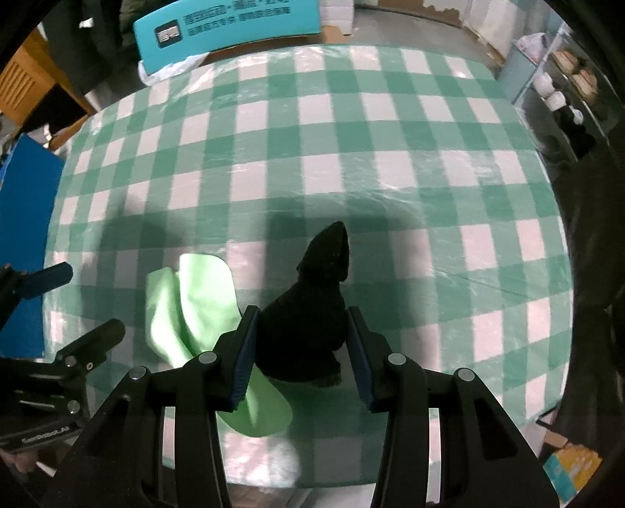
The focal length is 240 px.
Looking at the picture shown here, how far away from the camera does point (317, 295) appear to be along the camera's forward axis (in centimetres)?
11.2

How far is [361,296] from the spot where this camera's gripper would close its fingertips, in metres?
0.05

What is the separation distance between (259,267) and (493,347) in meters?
0.19

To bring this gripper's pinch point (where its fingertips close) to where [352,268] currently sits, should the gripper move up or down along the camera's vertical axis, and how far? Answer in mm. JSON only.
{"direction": "up", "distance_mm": 26}

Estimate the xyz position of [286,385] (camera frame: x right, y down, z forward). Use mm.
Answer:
(-11, 87, 141)

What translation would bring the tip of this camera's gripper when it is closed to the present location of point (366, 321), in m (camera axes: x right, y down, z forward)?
(0.041, 0.009, 0.023)

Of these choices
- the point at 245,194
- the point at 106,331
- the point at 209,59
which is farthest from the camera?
the point at 209,59

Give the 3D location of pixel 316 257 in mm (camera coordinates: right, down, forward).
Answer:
(7, 2, 115)

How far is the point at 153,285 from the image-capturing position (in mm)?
160

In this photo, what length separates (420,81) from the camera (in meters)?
0.18

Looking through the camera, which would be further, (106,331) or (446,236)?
(446,236)

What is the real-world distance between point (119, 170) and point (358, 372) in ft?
0.94

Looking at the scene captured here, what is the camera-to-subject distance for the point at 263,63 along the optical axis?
19.5 cm

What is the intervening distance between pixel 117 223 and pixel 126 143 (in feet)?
0.33

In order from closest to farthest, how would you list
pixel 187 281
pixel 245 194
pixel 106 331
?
1. pixel 106 331
2. pixel 187 281
3. pixel 245 194

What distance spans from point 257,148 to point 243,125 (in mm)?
32

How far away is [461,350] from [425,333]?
3.5 cm

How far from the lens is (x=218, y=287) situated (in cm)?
16.1

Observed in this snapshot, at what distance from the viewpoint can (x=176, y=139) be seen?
19.9cm

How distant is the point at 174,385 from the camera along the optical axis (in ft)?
0.22

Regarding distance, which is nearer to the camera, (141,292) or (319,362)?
(319,362)

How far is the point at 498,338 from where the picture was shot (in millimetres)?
132

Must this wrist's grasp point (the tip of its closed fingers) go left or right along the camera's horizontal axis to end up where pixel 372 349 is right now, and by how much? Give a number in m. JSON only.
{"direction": "right", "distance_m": 0.025}

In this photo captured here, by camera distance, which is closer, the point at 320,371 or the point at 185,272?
the point at 320,371

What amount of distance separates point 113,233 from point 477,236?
0.33m

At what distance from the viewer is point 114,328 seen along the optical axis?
0.11 m

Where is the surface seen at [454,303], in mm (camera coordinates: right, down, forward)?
(109, 37, 146)
